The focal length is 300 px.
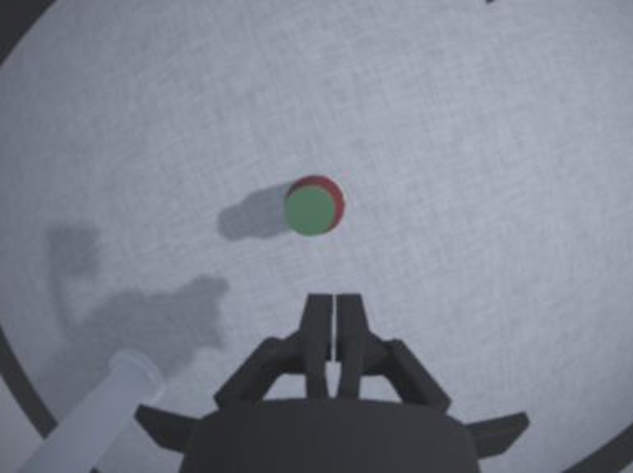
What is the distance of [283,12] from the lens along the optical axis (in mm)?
252

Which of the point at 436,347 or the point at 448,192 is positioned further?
the point at 436,347

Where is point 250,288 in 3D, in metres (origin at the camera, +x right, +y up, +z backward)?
(-0.070, -0.055, -0.316)

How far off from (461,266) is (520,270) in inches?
3.03

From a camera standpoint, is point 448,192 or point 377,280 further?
point 377,280

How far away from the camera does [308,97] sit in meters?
0.27

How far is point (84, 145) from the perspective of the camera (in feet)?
0.99

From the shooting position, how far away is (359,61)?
0.846 feet

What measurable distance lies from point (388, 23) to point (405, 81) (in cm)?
6.5

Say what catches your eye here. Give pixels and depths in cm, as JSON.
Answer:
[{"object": "bottle", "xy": [314, 204], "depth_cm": 17.9}]

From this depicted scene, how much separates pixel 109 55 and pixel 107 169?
0.15 meters

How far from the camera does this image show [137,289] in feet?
1.09

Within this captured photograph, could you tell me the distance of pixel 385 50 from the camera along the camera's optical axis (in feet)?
0.83

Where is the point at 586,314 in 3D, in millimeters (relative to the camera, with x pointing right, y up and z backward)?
(361, -111, -288)

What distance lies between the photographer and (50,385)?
42.0 cm

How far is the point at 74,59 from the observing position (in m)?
0.28

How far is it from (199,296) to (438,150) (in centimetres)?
29.7
